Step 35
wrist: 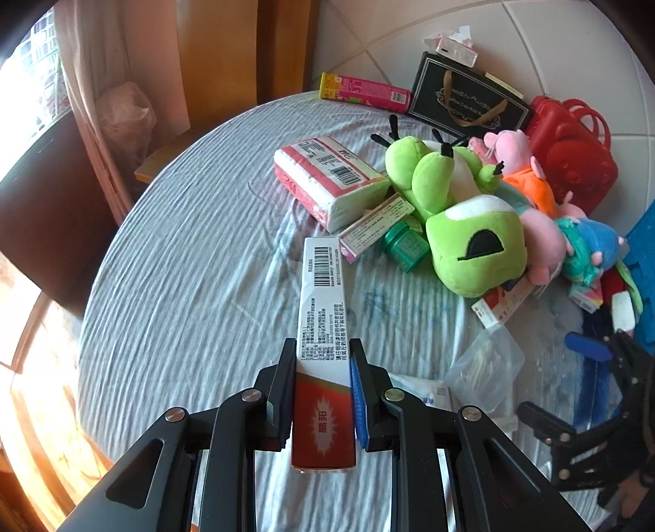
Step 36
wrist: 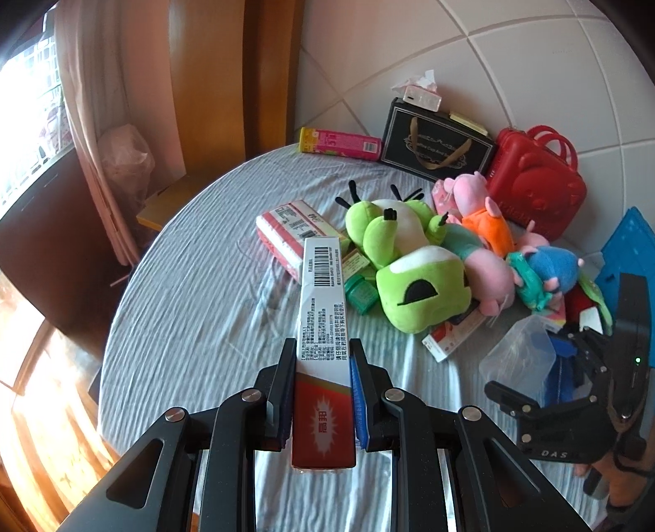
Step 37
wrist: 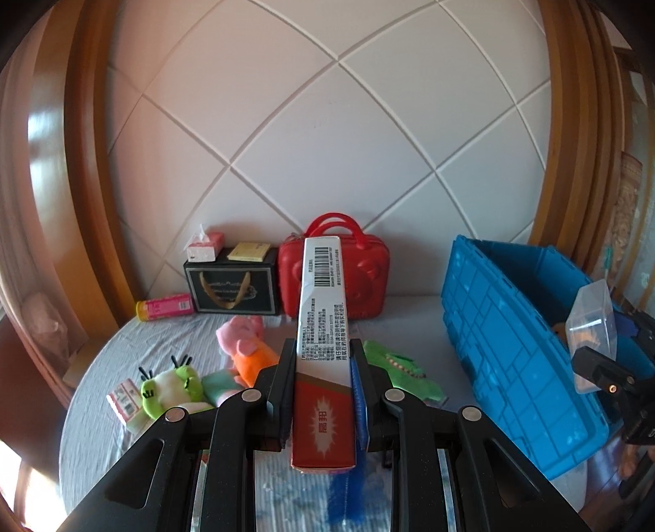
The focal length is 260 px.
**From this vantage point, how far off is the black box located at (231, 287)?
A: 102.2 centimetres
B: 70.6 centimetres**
B: 70.6 centimetres

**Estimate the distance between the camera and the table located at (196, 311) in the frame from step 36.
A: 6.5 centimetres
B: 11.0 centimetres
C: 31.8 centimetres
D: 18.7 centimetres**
C: 31.8 centimetres

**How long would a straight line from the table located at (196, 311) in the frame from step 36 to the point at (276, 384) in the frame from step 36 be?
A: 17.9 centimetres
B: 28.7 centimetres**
B: 28.7 centimetres

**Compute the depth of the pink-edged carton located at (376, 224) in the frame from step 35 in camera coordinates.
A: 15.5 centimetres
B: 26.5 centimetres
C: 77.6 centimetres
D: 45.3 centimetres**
B: 26.5 centimetres

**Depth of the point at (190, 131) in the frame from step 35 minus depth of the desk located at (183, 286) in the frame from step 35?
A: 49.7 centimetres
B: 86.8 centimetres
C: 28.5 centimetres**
A: 49.7 centimetres

